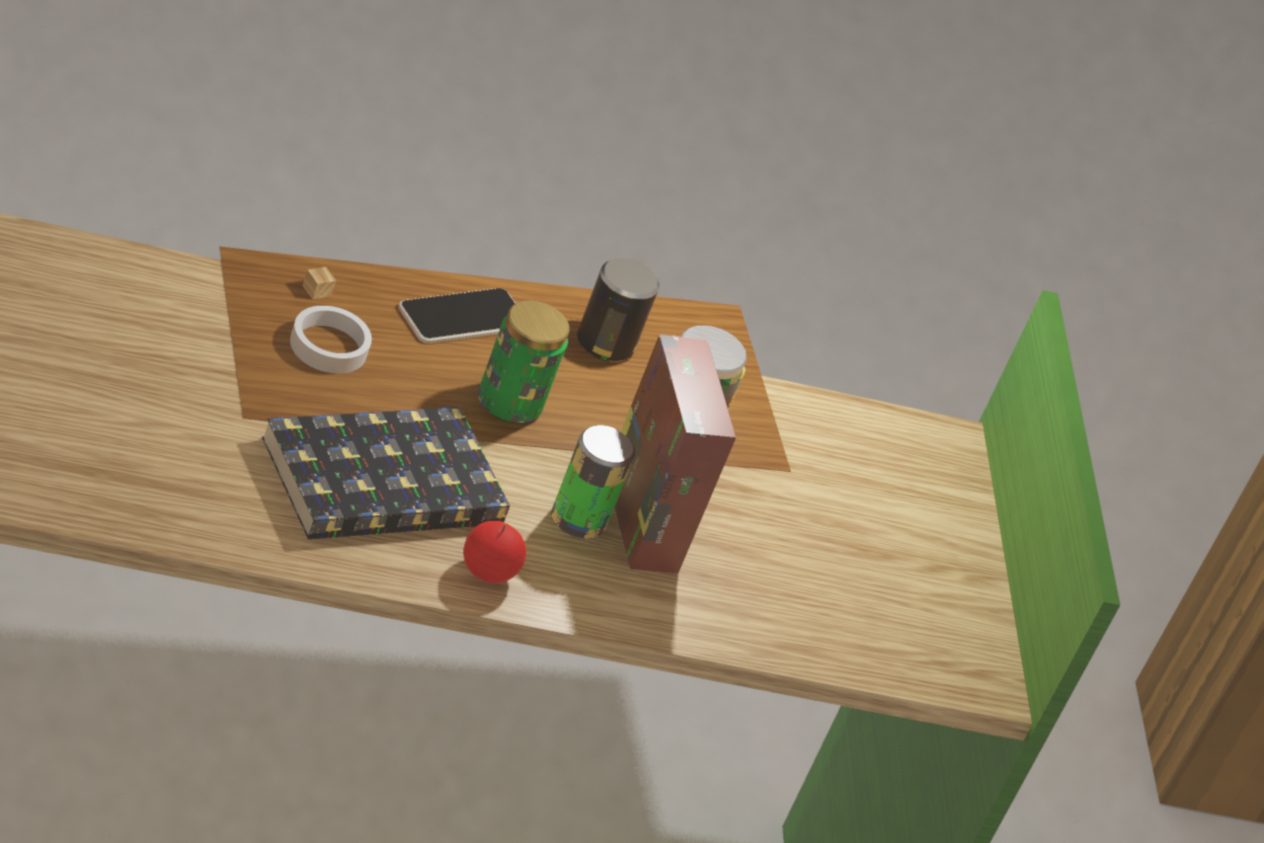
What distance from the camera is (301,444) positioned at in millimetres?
3702

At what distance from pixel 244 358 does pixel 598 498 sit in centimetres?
45.2

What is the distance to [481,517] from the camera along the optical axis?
3724 mm

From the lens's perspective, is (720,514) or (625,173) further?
(625,173)

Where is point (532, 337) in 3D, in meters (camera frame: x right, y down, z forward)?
(-0.114, -0.097, 3.802)

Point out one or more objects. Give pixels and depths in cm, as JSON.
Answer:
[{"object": "can", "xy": [617, 309], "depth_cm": 396.5}]

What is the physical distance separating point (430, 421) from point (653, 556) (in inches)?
11.89

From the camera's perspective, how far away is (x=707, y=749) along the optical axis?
185.97 inches

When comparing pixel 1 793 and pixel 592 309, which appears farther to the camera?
pixel 1 793

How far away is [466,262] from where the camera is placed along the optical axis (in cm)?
540.1

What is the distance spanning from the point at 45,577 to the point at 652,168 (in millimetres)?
1581

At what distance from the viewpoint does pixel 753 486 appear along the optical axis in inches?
154.73

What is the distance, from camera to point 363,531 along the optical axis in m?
3.66

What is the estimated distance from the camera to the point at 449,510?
369.5 centimetres

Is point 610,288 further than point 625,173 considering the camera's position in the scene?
No

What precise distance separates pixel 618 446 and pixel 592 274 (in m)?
1.78

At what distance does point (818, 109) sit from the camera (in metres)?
6.05

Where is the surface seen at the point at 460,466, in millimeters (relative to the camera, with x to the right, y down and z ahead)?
(-194, 51, 3754)
